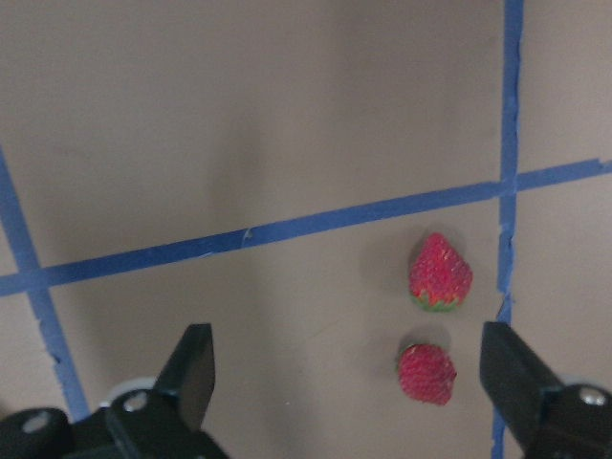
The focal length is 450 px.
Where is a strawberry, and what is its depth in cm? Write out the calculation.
Position in the image: (441, 276)
Endpoints: (424, 309), (454, 250)
Size in pixels = √((454 − 424)² + (309 − 250)²) = 66 px
Real size ≈ 3.3 cm
Distance = focal length × real size / size in pixels = 450 × 3.3 / 66 = 22.5 cm
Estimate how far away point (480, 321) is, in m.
0.26
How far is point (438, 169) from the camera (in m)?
0.23
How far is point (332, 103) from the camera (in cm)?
20.6
